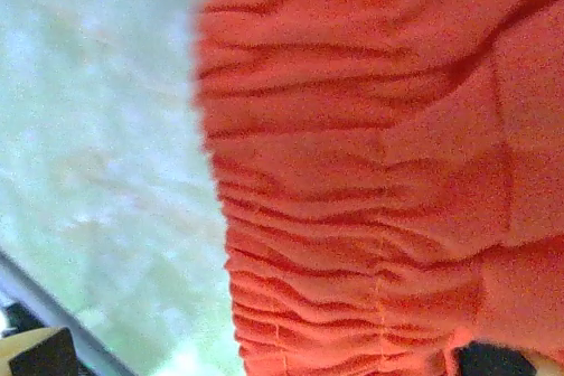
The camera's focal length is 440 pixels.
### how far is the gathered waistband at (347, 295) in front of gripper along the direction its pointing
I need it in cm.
2.0 centimeters

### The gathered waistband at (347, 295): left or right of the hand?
right

